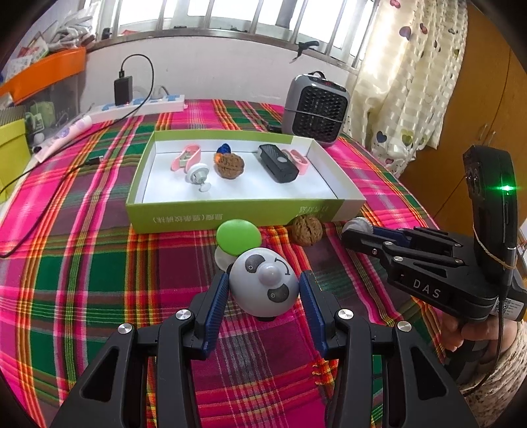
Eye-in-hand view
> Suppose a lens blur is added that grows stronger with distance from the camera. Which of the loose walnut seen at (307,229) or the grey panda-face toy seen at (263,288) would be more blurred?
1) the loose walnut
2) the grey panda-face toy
1) the loose walnut
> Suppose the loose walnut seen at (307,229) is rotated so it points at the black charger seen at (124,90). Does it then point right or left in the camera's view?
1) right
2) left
2) left
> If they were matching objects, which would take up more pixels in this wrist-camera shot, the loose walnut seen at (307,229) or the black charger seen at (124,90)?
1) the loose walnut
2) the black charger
1) the loose walnut
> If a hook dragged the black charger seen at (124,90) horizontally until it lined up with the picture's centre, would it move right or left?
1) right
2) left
1) right
